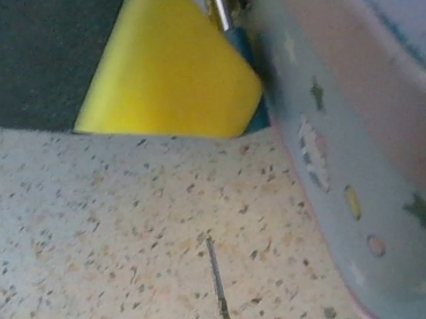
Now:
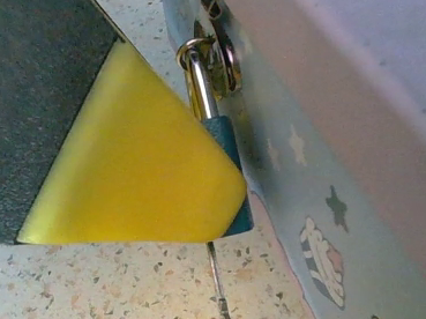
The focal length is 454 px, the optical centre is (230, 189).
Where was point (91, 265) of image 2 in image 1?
[131, 192]
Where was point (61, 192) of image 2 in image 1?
[108, 84]
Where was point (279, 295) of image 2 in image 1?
[301, 204]
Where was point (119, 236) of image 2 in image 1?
[156, 125]
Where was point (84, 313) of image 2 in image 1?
[127, 232]
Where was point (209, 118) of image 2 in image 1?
[226, 29]
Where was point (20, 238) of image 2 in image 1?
[76, 128]
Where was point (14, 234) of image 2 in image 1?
[70, 126]
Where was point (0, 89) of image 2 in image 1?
out of view
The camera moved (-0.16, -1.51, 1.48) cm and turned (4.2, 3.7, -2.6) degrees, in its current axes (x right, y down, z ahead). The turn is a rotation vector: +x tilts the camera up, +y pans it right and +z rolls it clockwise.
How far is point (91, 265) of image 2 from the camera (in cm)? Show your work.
In image 1: (131, 192)
Lens distortion: small
Without the rotation = (131, 192) rotated by (-4.2, -3.7, 2.6) degrees = (99, 220)
Disparity in y = 220 - 265 = -45 px
Pixels from centre = 220 - 189 = 31 px
Depth = (focal length * move down - pixels from centre * move ahead) / disparity = (454 * (-1.51) - 31 * 1.48) / (-45) = (-685.54 - 45.88) / (-45) = -731.42 / (-45) = 16.3 cm
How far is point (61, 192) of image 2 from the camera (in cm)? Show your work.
In image 1: (108, 84)
Lens distortion: small
Without the rotation = (108, 84) rotated by (-4.2, -3.7, 2.6) degrees = (82, 111)
Disparity in y = 111 - 192 = -81 px
Pixels from centre = 111 - 189 = -78 px
Depth = (focal length * move down - pixels from centre * move ahead) / disparity = (454 * (-1.51) - (-78) * 1.48) / (-81) = (-685.54 - (-115.44)) / (-81) = -570.1 / (-81) = 7.0 cm
